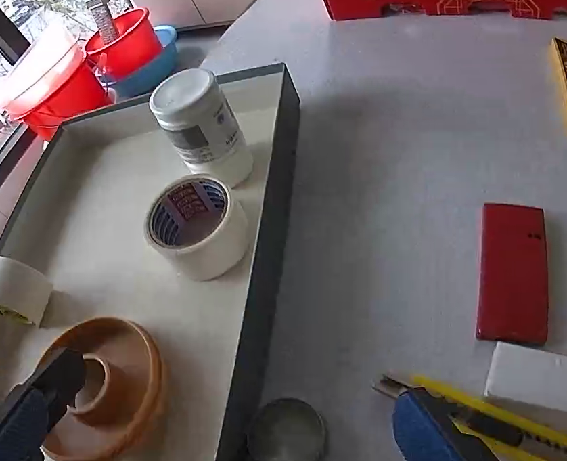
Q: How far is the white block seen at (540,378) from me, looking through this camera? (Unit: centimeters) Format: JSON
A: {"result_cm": 13.9}
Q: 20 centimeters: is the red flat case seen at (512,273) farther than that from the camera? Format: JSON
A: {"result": false}
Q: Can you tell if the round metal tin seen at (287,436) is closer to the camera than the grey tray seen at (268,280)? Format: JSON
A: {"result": true}
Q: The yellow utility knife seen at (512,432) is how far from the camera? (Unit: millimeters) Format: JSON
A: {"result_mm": 134}
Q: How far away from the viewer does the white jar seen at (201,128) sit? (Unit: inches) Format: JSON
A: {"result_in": 8.2}
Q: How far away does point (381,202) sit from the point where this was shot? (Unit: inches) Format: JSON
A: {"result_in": 8.8}
